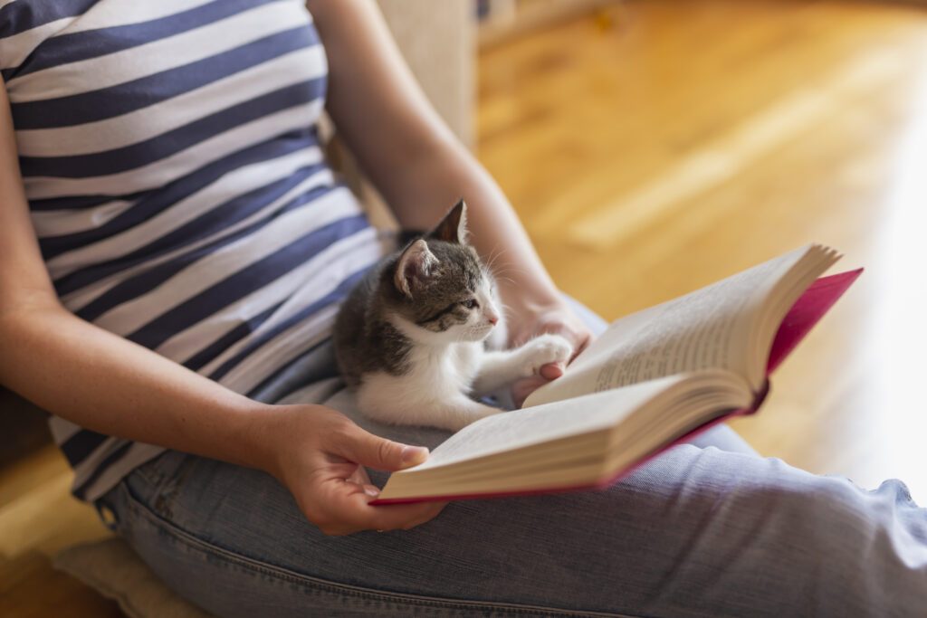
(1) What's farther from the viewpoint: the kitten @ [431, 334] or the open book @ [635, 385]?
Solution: The kitten
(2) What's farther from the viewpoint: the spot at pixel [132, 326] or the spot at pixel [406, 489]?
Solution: The spot at pixel [132, 326]
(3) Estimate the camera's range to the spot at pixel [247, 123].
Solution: About 93.1cm
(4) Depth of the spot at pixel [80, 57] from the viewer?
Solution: About 86.2cm
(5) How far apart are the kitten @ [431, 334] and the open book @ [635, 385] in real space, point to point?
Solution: About 17.8cm
